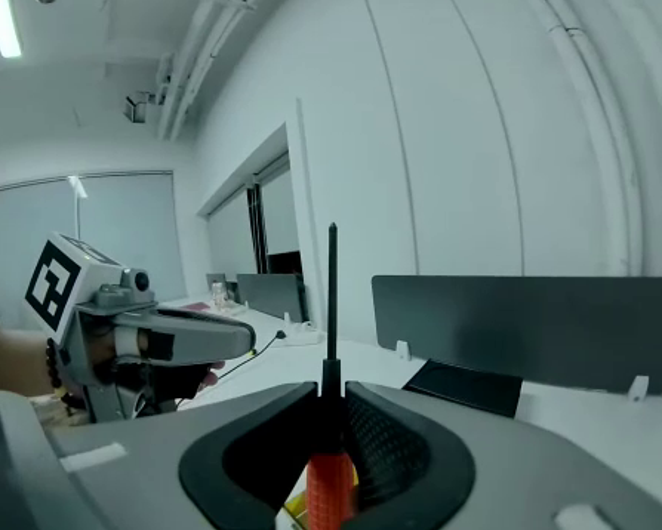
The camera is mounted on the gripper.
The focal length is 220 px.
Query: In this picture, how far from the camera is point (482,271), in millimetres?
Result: 541 mm.
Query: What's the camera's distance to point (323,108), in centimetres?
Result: 86.4 cm.
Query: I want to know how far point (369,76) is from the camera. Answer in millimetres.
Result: 683 mm.
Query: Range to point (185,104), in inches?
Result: 71.2 in.
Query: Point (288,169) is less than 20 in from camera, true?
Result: No.
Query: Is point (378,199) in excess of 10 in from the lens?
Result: Yes.
